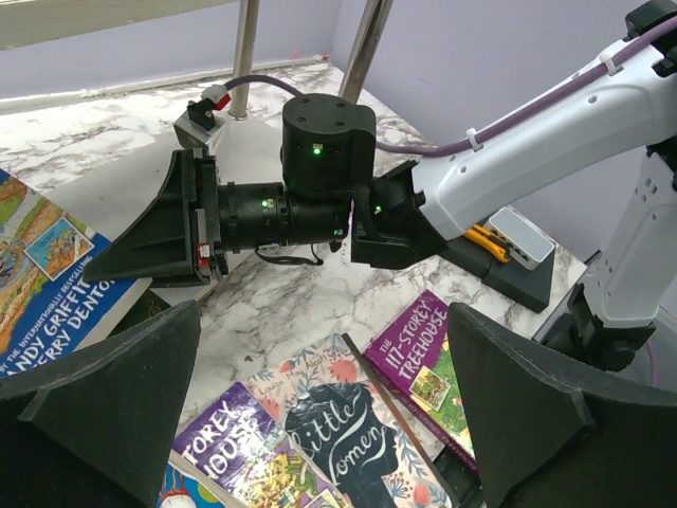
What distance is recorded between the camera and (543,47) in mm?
687

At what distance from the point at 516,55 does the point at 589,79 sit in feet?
1.722

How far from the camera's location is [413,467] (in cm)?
38.6

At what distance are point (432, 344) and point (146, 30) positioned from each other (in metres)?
0.655

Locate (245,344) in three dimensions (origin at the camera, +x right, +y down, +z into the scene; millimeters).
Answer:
(-107, 95, 462)

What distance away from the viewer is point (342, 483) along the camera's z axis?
14.47 inches

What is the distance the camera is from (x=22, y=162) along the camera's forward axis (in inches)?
20.92

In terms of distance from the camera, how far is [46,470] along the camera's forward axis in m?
0.071

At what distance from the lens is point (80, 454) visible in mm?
80

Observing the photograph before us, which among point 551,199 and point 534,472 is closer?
point 534,472

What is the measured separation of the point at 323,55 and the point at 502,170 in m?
0.830

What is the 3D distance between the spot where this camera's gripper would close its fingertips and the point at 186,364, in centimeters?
4.9

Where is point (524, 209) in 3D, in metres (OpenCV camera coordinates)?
(0.366, -0.101, 0.831)

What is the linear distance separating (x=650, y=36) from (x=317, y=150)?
22.4 cm

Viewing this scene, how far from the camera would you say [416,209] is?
0.326 meters

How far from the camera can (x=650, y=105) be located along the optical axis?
0.852ft

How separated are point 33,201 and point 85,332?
0.419 feet

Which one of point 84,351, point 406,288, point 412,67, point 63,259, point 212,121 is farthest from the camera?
point 412,67

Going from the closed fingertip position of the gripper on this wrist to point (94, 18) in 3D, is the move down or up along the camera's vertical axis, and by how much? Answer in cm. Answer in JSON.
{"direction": "up", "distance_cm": 11.8}

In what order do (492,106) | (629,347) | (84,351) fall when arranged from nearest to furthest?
(84,351) < (629,347) < (492,106)

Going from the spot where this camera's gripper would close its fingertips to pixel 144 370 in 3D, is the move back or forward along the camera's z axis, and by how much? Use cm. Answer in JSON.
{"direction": "back", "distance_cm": 4.3}

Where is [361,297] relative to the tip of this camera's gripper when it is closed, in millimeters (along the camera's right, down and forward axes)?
(32, 32, 401)

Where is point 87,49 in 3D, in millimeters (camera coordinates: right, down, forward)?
(-386, -318, 620)

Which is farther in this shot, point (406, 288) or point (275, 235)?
point (406, 288)

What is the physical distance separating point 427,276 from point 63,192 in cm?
46.8

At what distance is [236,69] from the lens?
561mm

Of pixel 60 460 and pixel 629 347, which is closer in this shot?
pixel 60 460
